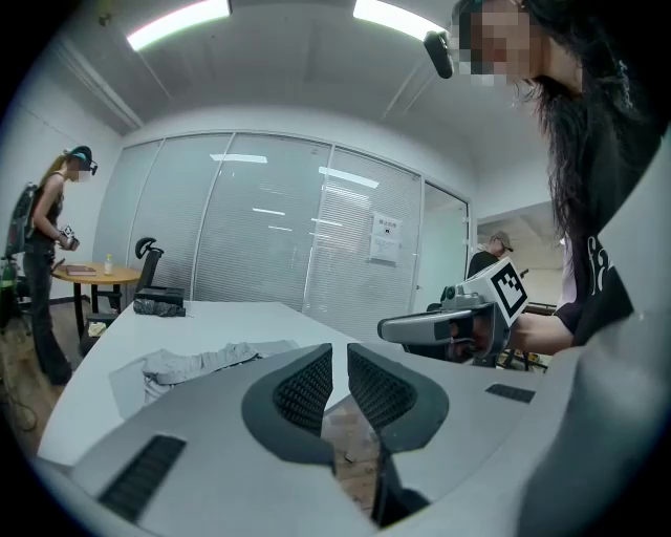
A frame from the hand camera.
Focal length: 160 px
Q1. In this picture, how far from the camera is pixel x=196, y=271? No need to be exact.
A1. Approximately 46 inches.

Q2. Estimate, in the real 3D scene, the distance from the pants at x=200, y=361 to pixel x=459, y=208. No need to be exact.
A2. Approximately 108 inches.

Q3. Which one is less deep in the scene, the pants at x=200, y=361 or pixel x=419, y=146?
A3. The pants at x=200, y=361.

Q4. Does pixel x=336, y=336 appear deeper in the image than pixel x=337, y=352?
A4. Yes.

